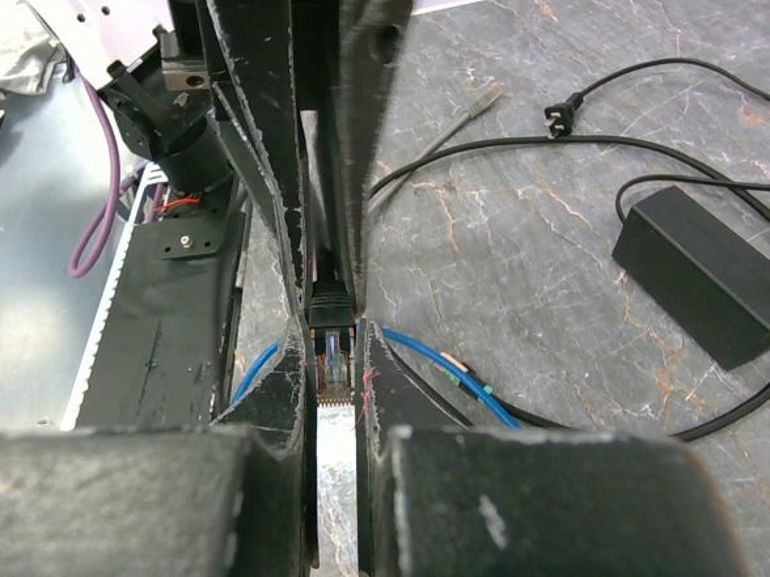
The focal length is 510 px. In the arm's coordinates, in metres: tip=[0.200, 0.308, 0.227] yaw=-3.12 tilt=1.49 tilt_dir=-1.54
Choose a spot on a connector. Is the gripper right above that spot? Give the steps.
Connector: pixel (562, 113)
Spot straight below the gripper: (341, 335)
Gap right in the picture ≈ 0.159 m
Gap up in the picture ≈ 0.294 m
Picture right, in the arm's axes = (cos(yaw), sin(yaw)) = (cos(-3.12), sin(-3.12)) = (-1.000, -0.022)
Picture up, in the arm's axes = (-sin(yaw), cos(yaw)) = (0.022, -1.000)
Move = gap right · picture right + gap up · picture up = 0.159 · (-1.000, -0.022) + 0.294 · (0.022, -1.000) = (-0.153, -0.297) m
Goal = tip + move = (0.200, 0.308) + (-0.153, -0.297) = (0.047, 0.011) m
Length of the move = √((-0.153)² + (-0.297)²) = 0.334 m
Lined up (within 0.02 m)? 0.334 ≥ 0.02, so no
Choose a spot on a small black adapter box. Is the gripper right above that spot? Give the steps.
Small black adapter box: pixel (705, 275)
Spot straight below the gripper: (341, 335)
Gap right in the picture ≈ 0.186 m
Gap up in the picture ≈ 0.094 m
Picture right, in the arm's axes = (cos(yaw), sin(yaw)) = (cos(-3.12), sin(-3.12)) = (-1.000, -0.022)
Picture up, in the arm's axes = (-sin(yaw), cos(yaw)) = (0.022, -1.000)
Move = gap right · picture right + gap up · picture up = 0.186 · (-1.000, -0.022) + 0.094 · (0.022, -1.000) = (-0.184, -0.098) m
Goal = tip + move = (0.200, 0.308) + (-0.184, -0.098) = (0.016, 0.210) m
Length of the move = √((-0.184)² + (-0.098)²) = 0.208 m
Lined up (within 0.02 m)? 0.208 ≥ 0.02, so no
